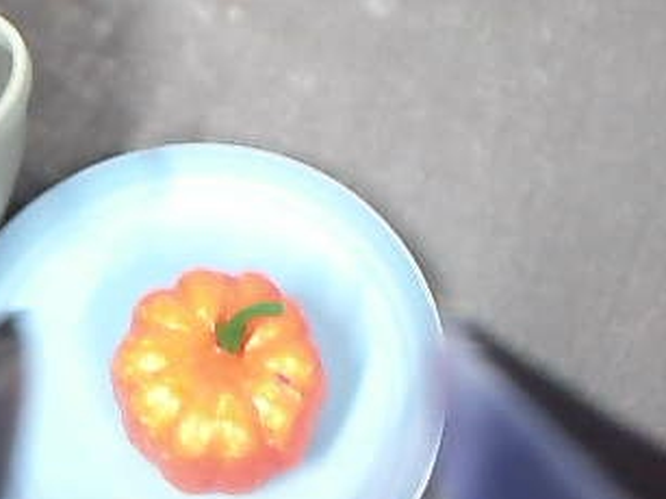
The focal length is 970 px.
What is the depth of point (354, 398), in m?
0.389
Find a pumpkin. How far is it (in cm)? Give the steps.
Pixel: (220, 380)
Endpoints: (183, 274), (255, 488)
Size in the image = √((255 − 183)² + (488 − 274)²) = 226 px
True size ≈ 7.9 cm
Depth = focal length × true size ÷ size in the image = 970 × 7.9 ÷ 226 = 33.9 cm
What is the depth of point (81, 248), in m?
0.428
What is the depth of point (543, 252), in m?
0.422
